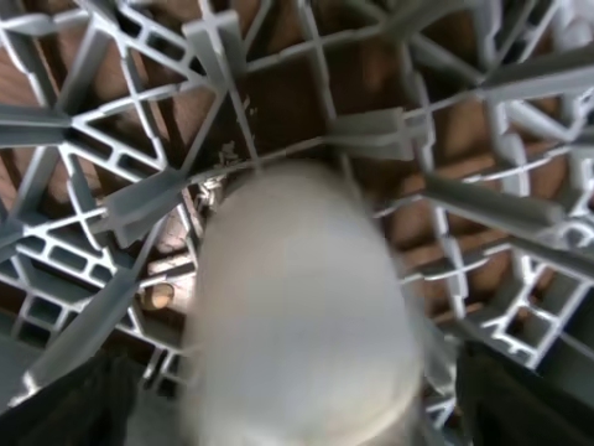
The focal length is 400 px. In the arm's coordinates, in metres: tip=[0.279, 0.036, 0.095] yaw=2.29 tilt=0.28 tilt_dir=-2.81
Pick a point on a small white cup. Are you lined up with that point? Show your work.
Small white cup: pixel (305, 309)
Going straight down, the gripper lands at: (285, 365)
Gap right in the picture ≈ 0.006 m
Gap up in the picture ≈ 0.012 m
Picture right, in the arm's axes = (cos(yaw), sin(yaw)) = (cos(2.29), sin(2.29)) = (-0.659, 0.752)
Picture up, in the arm's axes = (-sin(yaw), cos(yaw)) = (-0.752, -0.659)
Move = gap right × picture right + gap up × picture up = 0.006 × (-0.659, 0.752) + 0.012 × (-0.752, -0.659) = (-0.013, -0.003) m
Goal = tip + move = (0.279, 0.036) + (-0.013, -0.003) = (0.266, 0.033) m
Distance to move = √((-0.013)² + (-0.003)²) = 0.013 m
Lined up (within 0.02 m)? 0.013 < 0.02, so yes
